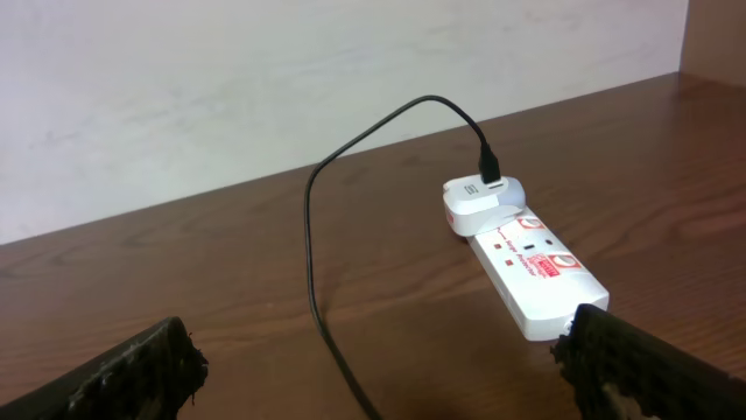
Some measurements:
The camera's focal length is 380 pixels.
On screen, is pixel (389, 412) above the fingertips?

no

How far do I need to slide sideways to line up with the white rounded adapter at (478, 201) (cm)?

9.3 centimetres to the right

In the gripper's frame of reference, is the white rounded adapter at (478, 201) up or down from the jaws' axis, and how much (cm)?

6.0 centimetres down

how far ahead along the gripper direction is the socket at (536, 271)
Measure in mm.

approximately 167 millimetres

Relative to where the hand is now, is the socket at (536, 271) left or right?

right

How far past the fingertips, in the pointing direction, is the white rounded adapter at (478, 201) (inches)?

approximately 9.1 inches

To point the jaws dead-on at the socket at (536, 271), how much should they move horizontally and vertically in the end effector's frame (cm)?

12.5 centimetres to the right / 9.0 centimetres down

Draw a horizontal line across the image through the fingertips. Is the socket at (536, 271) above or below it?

above

